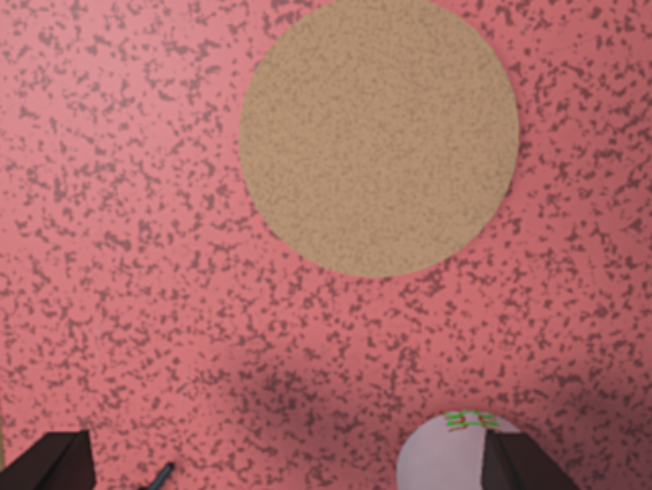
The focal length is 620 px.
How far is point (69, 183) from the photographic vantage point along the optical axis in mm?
220

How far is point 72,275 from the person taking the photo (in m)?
0.23

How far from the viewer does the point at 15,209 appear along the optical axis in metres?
0.22

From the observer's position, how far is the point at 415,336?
229mm

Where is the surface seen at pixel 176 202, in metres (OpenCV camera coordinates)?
(-0.053, -0.015, 0.220)

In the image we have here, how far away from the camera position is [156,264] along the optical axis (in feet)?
0.74

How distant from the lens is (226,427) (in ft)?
0.79

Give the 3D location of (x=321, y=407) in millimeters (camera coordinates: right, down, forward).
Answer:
(-2, 63, 238)

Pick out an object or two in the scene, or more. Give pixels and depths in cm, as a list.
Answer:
- coaster (378, 135): 20.8 cm

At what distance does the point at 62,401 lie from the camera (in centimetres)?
24.1

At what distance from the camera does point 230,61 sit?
0.682 feet
